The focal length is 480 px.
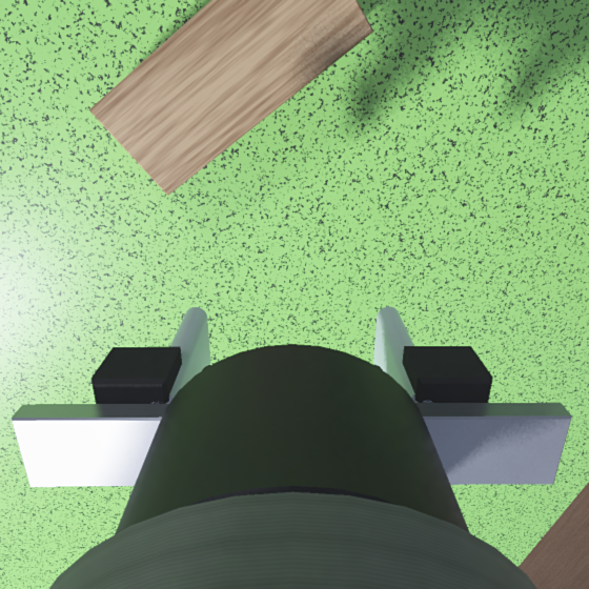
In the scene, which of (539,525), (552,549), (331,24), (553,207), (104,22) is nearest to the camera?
(331,24)

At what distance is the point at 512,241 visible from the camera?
25.9cm

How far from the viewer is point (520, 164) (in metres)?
0.237

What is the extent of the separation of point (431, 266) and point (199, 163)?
14.0cm

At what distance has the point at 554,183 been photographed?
0.801 feet

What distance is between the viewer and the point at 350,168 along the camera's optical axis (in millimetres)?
229

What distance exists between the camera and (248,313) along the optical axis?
0.867ft

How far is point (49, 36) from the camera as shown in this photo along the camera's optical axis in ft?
0.622

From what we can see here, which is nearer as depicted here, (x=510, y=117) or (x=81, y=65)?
(x=81, y=65)

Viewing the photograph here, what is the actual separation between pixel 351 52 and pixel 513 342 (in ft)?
0.640

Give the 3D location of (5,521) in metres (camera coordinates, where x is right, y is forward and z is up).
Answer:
(-0.198, 0.328, -0.155)

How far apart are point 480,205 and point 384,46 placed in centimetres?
9.3

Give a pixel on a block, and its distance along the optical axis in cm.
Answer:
(224, 79), 17.1 cm

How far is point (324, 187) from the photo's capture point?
0.763 ft

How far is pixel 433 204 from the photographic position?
243 millimetres

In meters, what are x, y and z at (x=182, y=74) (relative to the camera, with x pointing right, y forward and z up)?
(-0.039, 0.169, 0.078)

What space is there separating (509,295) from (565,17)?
13.9cm

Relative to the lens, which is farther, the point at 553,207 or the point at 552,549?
the point at 552,549
